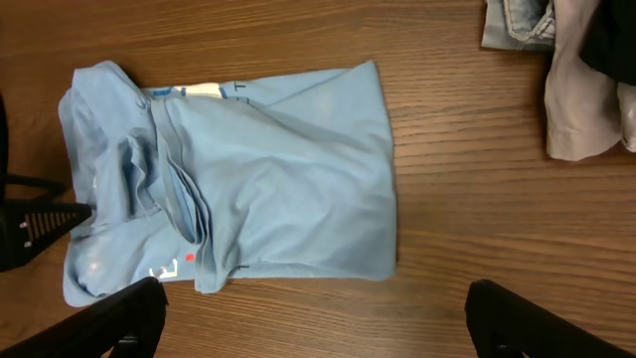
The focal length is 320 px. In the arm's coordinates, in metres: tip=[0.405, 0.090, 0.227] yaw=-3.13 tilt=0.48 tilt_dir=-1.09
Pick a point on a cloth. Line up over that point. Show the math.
Cloth: at (233, 179)
Spot straight below the gripper: (369, 212)
Gap right in the picture ≈ -0.146 m
Gap up in the picture ≈ 0.032 m
Picture right, in the arm's axes = (cos(yaw), sin(yaw)) = (cos(-3.13), sin(-3.13)) = (-1.000, -0.012)
Picture up, in the arm's axes = (-sin(yaw), cos(yaw)) = (0.012, -1.000)
Move = gap right × picture right + gap up × picture up = -0.146 × (-1.000, -0.012) + 0.032 × (0.012, -1.000) = (0.146, -0.030) m
Goal = tip + move = (0.405, 0.090) + (0.146, -0.030) = (0.551, 0.060) m
Distance to move = √(0.146² + (-0.030)²) = 0.149 m
Lined up before moving (within 0.02 m)? 0.149 ≥ 0.02, so no
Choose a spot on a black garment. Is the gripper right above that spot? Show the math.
Black garment: at (608, 53)
Spot straight below the gripper: (369, 212)
Gap right in the picture ≈ 0.145 m
Gap up in the picture ≈ 0.108 m
Picture right, in the arm's axes = (cos(yaw), sin(yaw)) = (cos(-3.13), sin(-3.13)) = (-1.000, -0.012)
Picture up, in the arm's axes = (-sin(yaw), cos(yaw)) = (0.012, -1.000)
Move = gap right × picture right + gap up × picture up = 0.145 × (-1.000, -0.012) + 0.108 × (0.012, -1.000) = (-0.144, -0.110) m
Goal = tip + move = (0.405, 0.090) + (-0.144, -0.110) = (0.261, -0.020) m
Distance to move = √((-0.144)² + (-0.110)²) = 0.181 m
Lined up (within 0.02 m)? 0.181 ≥ 0.02, so no
